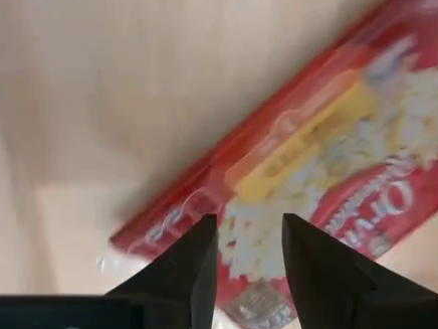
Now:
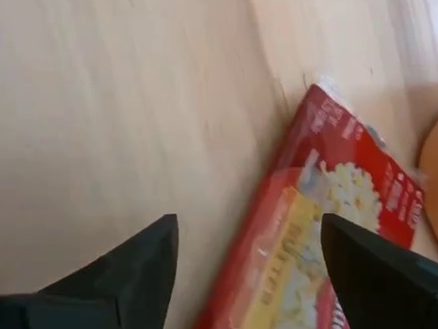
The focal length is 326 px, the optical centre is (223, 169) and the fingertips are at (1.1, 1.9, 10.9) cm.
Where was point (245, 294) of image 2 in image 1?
[249, 159]
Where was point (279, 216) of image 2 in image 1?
[325, 98]
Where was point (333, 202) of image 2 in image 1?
[397, 109]
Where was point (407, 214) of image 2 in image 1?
out of view
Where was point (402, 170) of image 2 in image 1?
out of view
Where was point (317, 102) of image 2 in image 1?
out of view
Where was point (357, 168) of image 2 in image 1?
out of view
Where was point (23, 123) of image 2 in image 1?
out of view
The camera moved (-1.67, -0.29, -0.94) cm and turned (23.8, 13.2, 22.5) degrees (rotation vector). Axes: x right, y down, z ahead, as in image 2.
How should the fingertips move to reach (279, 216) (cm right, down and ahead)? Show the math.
Match in image 1: (325, 98)
Lens distortion: small
With the camera's turn undone = (325, 98) rotated by (-23.8, -13.2, -22.5) degrees = (240, 215)
Parallax in x = 240 - 279 = -39 px
Pixels from centre = 240 - 223 = 17 px
Depth = (focal length × move right - pixels from centre × move ahead) / parallax = (326 × (-1.67) - 17 × (-0.94)) / (-39) = (-544.42 - (-15.98)) / (-39) = -528.44 / (-39) = 13.5 cm
Right of the camera = (x - centre x) × depth / focal length = (279 - 223) × 13.5 / 326 = 2.3 cm
Down from the camera = (y - centre y) × depth / focal length = (216 - 169) × 13.5 / 326 = 1.9 cm
Offset = (right, down, depth) - fingertips = (2.3, 1.9, 13.5) - (1.1, 1.9, 10.9) = (1.2, 0.0, 2.6) cm
Between the fingers? no
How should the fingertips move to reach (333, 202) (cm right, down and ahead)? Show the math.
Match in image 1: (397, 109)
Lens distortion: small
With the camera's turn undone = (397, 109) rotated by (-23.8, -13.2, -22.5) degrees = (301, 200)
Parallax in x = 301 - 333 = -32 px
Pixels from centre = 301 - 223 = 78 px
Depth = (focal length × move right - pixels from centre × move ahead) / parallax = (326 × (-1.67) - 78 × (-0.94)) / (-32) = (-544.42 - (-73.32)) / (-32) = -471.1 / (-32) = 14.7 cm
Right of the camera = (x - centre x) × depth / focal length = (333 - 223) × 14.7 / 326 = 5.0 cm
Down from the camera = (y - centre y) × depth / focal length = (202 - 169) × 14.7 / 326 = 1.5 cm
Offset = (right, down, depth) - fingertips = (5.0, 1.5, 14.7) - (1.1, 1.9, 10.9) = (3.9, -0.4, 3.8) cm
Between the fingers? no
